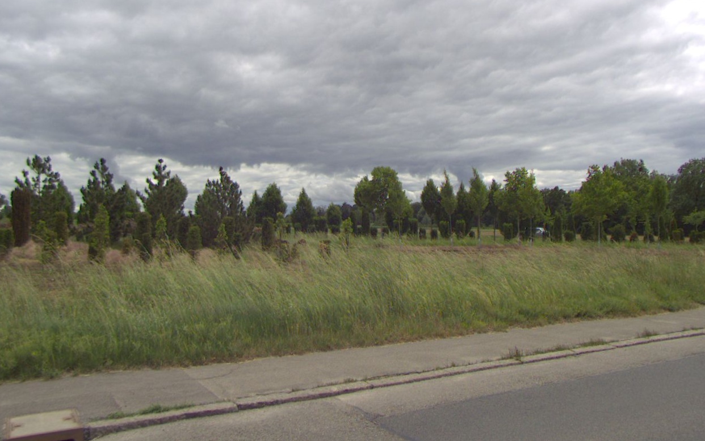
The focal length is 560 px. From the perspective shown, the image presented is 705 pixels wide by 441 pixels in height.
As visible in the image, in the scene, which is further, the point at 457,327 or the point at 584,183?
the point at 584,183

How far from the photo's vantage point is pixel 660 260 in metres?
15.5

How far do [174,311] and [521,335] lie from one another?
465cm

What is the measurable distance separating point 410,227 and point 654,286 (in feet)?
125

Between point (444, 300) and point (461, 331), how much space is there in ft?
2.75

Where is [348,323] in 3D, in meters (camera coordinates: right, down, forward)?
(-0.06, 1.33, 7.57)

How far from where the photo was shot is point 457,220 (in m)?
50.7

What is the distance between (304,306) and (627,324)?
4994 millimetres

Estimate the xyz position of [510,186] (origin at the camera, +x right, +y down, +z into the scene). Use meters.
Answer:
(10.57, -2.18, 38.28)

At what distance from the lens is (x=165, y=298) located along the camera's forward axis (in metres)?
7.08

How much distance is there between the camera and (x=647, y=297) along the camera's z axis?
11190mm

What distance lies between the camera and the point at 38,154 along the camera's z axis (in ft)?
87.8

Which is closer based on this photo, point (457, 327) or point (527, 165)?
point (457, 327)

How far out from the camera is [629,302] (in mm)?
10723

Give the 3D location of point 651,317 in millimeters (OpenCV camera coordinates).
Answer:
(4958, 1554, 9581)

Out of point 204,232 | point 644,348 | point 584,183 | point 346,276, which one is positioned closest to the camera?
point 644,348

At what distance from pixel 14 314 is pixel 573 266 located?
12.0 m

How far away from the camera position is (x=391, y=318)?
797 cm

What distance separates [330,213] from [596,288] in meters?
45.6

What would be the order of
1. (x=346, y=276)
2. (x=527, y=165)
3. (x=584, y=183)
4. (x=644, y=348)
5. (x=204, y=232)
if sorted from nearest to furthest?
(x=644, y=348) < (x=346, y=276) < (x=204, y=232) < (x=527, y=165) < (x=584, y=183)

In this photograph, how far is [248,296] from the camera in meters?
7.59

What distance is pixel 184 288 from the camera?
7.48 metres

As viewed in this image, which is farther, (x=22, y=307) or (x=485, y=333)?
(x=485, y=333)
